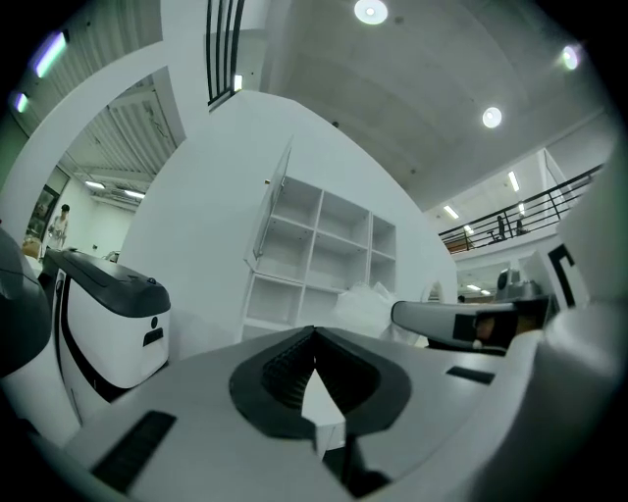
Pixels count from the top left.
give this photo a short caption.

robot gripper facing a white shelving unit

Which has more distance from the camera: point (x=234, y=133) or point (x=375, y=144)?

point (x=375, y=144)

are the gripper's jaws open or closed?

closed, or very nearly

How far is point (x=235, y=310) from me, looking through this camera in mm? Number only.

890

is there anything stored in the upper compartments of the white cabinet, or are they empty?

they look empty

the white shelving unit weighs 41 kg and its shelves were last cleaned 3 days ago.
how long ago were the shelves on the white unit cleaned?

3 days ago

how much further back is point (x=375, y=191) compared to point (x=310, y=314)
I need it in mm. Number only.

582

